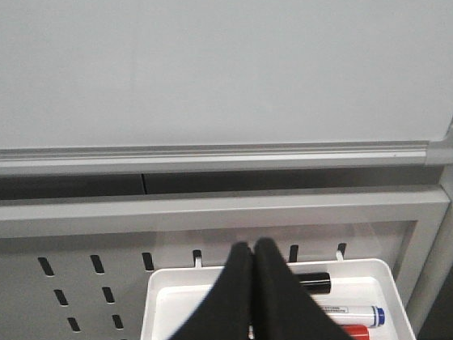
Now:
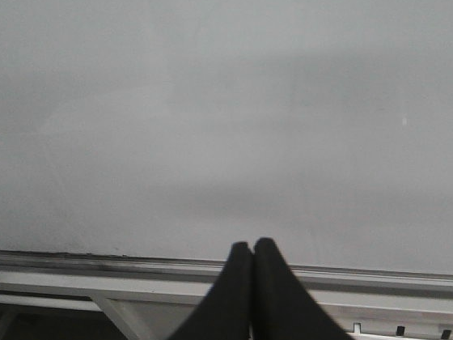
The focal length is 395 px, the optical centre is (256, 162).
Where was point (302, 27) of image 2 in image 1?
out of view
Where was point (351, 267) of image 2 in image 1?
[178, 147]
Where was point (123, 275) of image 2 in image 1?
out of view
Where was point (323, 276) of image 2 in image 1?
[144, 162]
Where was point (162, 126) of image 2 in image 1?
out of view
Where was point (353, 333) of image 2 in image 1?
[194, 269]
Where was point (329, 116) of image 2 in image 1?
out of view
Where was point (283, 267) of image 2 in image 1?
on the gripper
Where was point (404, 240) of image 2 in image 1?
[233, 95]
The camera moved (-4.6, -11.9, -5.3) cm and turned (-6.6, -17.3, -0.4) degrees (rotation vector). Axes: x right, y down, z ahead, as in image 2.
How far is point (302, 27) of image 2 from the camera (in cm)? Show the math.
In image 1: out of view, so can't triangulate
Depth: about 18.2 cm
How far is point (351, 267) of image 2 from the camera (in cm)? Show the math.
In image 1: (178, 147)
Lens distortion: small
With the camera's turn undone = (178, 147) rotated by (6.6, 17.3, 0.4) degrees = (299, 101)
Parallax in y = 101 - 267 = -166 px
Pixels from centre = 101 - 162 = -61 px
Depth = (focal length * move down - pixels from centre * move ahead) / parallax = (395 * (-11.9) - (-61) * (-5.3)) / (-166) = (-4700.5 - 323.3) / (-166) = -5023.8 / (-166) = 30.3 cm
